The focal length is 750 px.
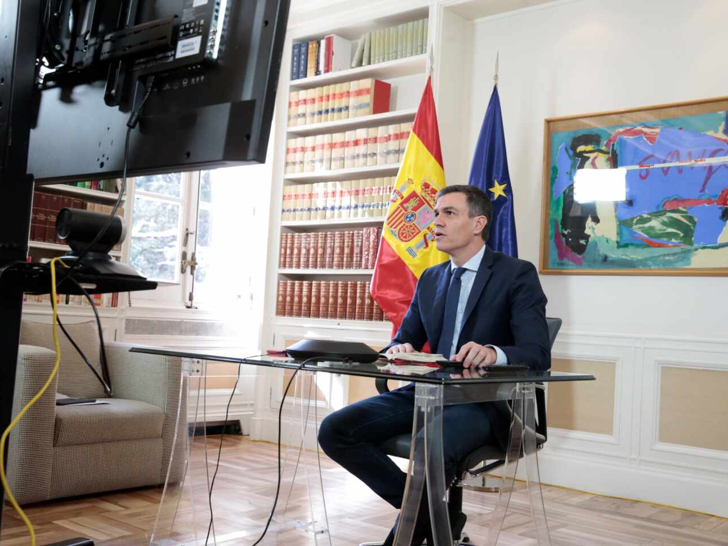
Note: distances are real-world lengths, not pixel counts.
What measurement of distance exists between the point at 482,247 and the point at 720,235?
5.20 ft

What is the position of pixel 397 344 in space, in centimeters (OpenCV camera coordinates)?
(11, 24, 248)

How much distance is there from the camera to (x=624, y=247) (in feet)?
12.4

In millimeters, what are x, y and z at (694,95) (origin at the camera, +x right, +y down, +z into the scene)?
(1606, -862, 3636)

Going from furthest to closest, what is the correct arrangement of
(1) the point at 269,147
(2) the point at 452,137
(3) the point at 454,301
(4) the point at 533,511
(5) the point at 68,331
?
(1) the point at 269,147, (2) the point at 452,137, (5) the point at 68,331, (3) the point at 454,301, (4) the point at 533,511

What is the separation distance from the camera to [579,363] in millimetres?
3863

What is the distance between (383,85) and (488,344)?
107 inches

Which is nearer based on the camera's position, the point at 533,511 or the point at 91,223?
the point at 91,223

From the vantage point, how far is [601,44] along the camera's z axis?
12.9 ft

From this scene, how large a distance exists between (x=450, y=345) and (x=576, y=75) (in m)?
2.24

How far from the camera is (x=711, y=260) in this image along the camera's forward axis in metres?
3.51

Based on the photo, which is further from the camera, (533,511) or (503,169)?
(503,169)

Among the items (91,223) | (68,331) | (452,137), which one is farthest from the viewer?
(452,137)

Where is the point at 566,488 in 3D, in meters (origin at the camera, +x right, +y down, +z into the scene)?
(1.03, 1.10, 3.82)

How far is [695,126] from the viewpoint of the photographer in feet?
11.8

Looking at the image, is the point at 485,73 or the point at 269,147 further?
the point at 269,147

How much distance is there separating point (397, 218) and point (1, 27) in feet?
9.09

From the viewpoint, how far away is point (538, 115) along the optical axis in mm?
4129

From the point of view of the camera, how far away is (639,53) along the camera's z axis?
382cm

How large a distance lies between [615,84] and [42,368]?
120 inches

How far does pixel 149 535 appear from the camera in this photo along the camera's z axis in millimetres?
2661

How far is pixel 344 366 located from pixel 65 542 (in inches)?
37.2

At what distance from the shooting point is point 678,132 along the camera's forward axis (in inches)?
143
